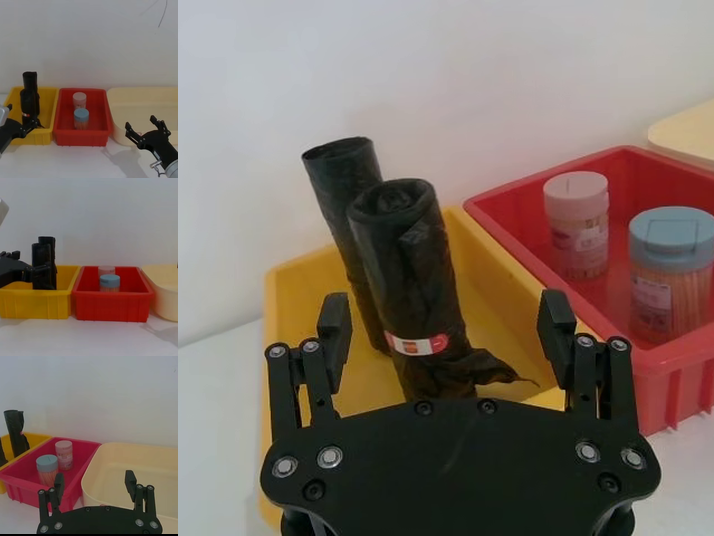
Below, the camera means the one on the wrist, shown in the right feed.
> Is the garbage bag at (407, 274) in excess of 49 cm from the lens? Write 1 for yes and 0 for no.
0
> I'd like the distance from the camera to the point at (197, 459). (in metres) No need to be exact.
Roughly 0.32 m.
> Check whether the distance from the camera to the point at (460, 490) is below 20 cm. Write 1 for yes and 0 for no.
1
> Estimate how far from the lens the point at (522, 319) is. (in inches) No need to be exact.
It's 13 in away.
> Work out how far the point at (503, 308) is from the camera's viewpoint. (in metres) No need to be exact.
0.35 m or so.
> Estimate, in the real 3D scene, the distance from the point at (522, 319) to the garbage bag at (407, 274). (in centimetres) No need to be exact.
14 cm or so.
